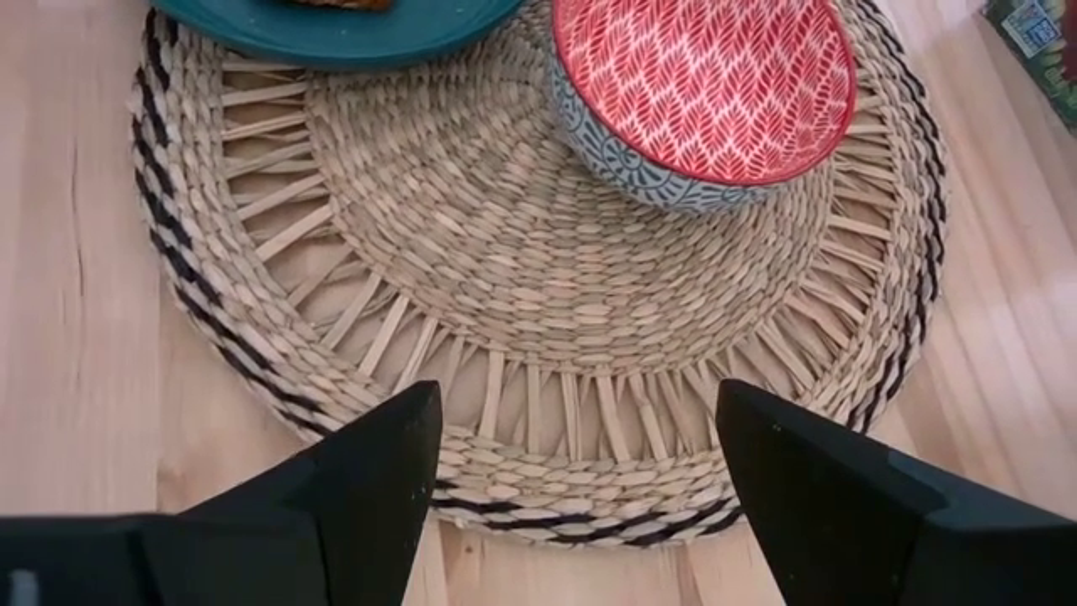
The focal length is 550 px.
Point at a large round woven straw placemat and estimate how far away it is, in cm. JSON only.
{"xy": [397, 244], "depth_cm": 21.6}
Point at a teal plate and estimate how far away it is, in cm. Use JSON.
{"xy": [382, 36], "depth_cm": 23.4}
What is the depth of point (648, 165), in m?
0.18
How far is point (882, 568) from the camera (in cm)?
6.5
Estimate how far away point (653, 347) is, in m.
0.23
